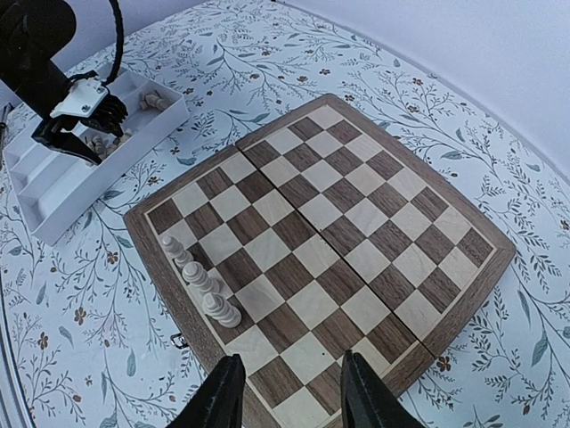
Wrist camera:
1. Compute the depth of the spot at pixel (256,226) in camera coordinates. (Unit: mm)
The depth is 268 millimeters.
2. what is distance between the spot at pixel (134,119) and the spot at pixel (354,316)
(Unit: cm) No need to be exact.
approx 40 centimeters
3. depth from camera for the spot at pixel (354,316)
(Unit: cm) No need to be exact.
22 centimeters.
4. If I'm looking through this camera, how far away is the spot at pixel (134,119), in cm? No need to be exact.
It's roughly 40 centimeters from the lens.
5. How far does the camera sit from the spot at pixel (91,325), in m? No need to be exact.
About 0.25 meters from the camera.
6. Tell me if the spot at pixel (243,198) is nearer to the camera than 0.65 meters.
Yes
